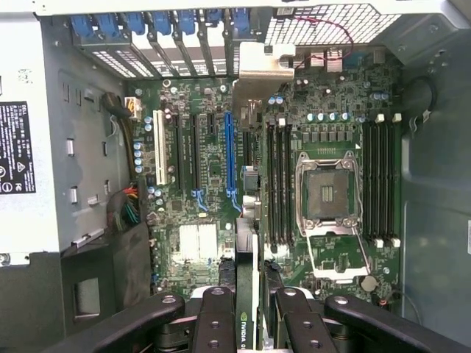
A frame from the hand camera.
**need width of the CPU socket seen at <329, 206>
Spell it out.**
eight centimetres

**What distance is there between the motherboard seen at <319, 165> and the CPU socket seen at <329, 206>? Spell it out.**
five centimetres

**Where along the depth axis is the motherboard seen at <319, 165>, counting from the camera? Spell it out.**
thirty-five centimetres

